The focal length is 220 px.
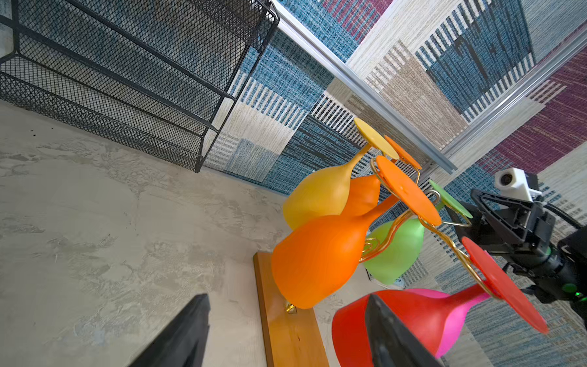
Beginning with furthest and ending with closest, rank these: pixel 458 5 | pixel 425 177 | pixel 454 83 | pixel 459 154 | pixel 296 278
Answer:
pixel 425 177, pixel 459 154, pixel 454 83, pixel 458 5, pixel 296 278

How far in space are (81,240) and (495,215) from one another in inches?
24.24

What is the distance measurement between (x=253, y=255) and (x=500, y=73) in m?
0.866

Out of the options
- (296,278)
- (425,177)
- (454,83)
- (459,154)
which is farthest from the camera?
(425,177)

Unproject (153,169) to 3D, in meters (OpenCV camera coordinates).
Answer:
(-0.307, -0.029, 0.473)

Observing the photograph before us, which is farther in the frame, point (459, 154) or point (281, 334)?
point (459, 154)

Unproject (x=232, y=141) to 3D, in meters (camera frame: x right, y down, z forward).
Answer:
(-0.160, -0.101, 0.563)

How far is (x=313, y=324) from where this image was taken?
0.435 meters

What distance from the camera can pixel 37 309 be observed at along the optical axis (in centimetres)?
24.6

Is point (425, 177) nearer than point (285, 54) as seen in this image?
No

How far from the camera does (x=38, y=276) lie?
0.864 ft

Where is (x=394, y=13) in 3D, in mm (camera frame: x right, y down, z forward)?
(211, -334, 465)

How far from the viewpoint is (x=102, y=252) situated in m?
0.318

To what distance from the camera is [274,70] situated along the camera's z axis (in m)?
0.481

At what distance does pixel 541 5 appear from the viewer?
0.560m

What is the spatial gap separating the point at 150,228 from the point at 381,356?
0.415 metres

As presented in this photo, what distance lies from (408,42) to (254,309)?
25.24 inches

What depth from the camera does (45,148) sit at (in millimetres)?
364

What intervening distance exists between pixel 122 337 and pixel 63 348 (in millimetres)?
54

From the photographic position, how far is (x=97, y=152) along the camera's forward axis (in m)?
0.420

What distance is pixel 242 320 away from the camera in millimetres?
377

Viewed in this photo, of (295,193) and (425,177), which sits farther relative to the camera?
(425,177)

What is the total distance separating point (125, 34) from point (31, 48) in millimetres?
193
